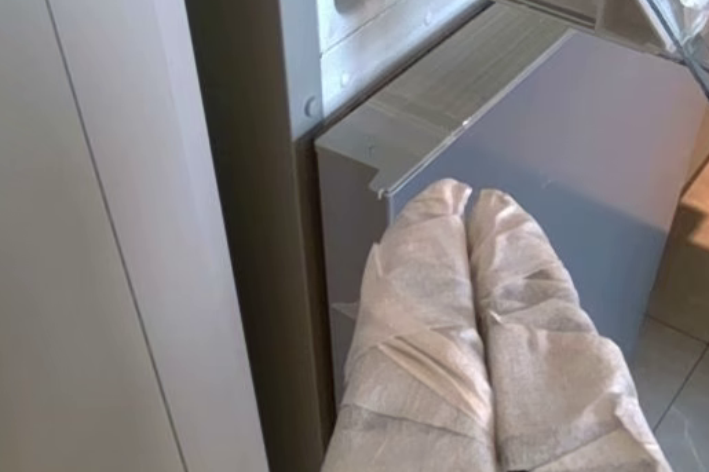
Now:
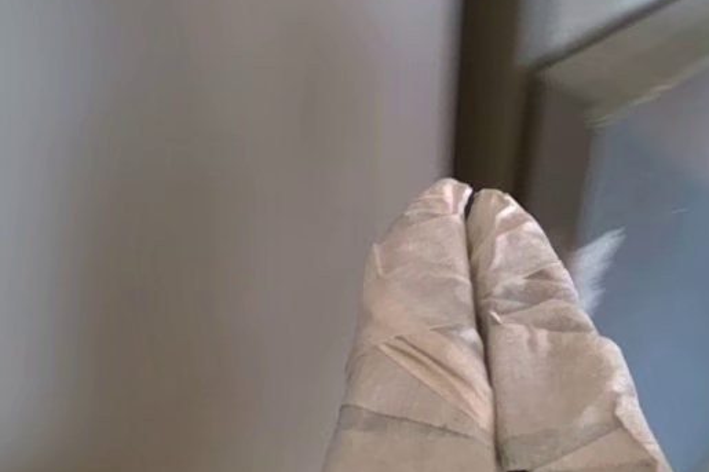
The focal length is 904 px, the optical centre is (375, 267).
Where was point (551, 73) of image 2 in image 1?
[329, 139]
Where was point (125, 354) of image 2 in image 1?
out of view
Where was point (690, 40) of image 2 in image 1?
[471, 80]
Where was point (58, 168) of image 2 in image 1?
out of view
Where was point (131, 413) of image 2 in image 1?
out of view
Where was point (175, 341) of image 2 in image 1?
out of view
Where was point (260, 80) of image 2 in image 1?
out of view
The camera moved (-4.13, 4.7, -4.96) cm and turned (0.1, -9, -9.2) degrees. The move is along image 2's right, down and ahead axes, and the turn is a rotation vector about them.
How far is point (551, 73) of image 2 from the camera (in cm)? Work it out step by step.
In image 1: (329, 139)
Lens distortion: small
With the camera's turn undone = (329, 139) rotated by (-0.1, 9, 9.2) degrees = (492, 146)
Parallax in y = 146 - 73 = 73 px
Pixels from centre = 146 - 267 = -121 px
Depth = (focal length * move down - pixels from centre * move ahead) / parallax = (904 * 4.7 - (-121) * (-4.96)) / 73 = (4248.8 - 600.16) / 73 = 3648.64 / 73 = 50.0 cm
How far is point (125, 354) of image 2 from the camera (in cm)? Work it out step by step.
In image 1: out of view, so can't triangulate
Depth: about 42.9 cm
